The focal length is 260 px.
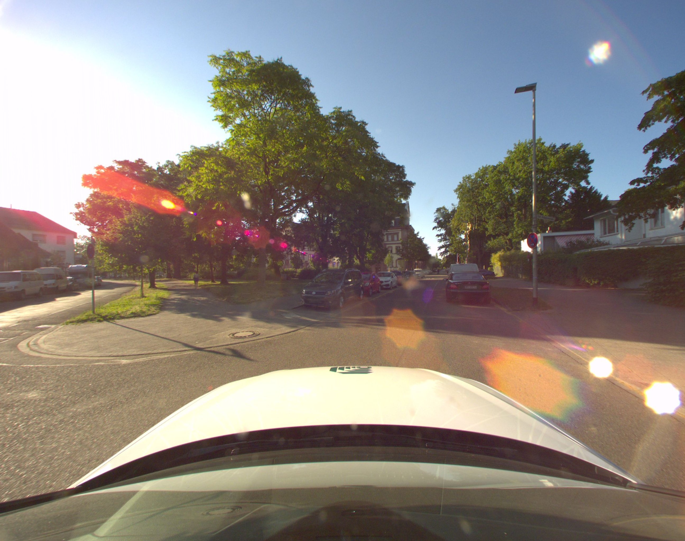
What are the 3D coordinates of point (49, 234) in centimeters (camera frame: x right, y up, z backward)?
(-6629, 764, -5701)

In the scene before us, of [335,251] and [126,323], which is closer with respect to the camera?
[126,323]

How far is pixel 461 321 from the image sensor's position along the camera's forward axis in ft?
24.4

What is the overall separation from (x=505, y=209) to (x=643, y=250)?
44487mm

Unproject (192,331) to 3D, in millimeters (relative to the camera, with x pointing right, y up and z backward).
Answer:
(-4330, -1727, -7168)

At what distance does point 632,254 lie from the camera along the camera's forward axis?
1463cm

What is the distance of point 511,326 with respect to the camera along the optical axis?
6.86m

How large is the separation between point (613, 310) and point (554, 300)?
2.96 metres

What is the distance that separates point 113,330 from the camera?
7646mm

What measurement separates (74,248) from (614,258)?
10315 cm

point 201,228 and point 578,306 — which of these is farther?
point 201,228

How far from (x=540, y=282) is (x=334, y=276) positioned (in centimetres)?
2027

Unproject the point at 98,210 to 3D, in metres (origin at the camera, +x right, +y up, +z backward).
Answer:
(-24.59, 5.71, -25.35)

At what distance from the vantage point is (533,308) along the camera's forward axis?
9341mm

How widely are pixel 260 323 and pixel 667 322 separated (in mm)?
11055

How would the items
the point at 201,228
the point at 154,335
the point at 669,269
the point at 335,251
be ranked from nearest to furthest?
the point at 154,335, the point at 669,269, the point at 201,228, the point at 335,251

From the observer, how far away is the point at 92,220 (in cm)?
3105

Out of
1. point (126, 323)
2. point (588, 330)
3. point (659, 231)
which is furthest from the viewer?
point (659, 231)

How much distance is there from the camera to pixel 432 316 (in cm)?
836

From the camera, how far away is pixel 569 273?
1830 cm

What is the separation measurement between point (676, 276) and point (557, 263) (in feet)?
40.3

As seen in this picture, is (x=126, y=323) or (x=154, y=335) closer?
(x=154, y=335)

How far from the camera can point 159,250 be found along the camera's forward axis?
1719cm
